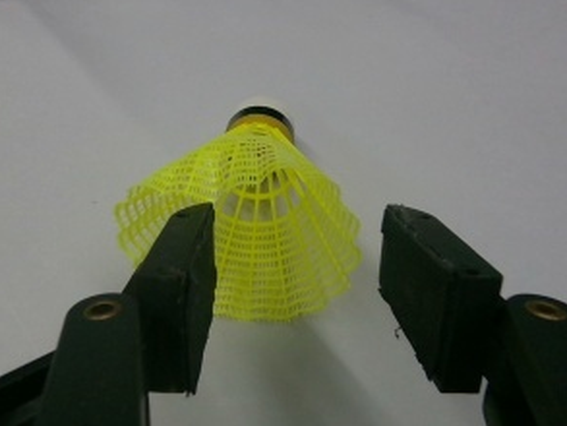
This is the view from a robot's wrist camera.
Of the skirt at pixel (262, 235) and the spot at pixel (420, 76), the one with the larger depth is the spot at pixel (420, 76).
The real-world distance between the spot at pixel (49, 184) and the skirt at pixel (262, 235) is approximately 3.8in.
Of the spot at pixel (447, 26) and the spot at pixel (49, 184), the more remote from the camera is the spot at pixel (447, 26).
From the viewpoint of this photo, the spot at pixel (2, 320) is 5.0in away.
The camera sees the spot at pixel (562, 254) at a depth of 6.1in.
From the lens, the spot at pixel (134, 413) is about 1.9in away.
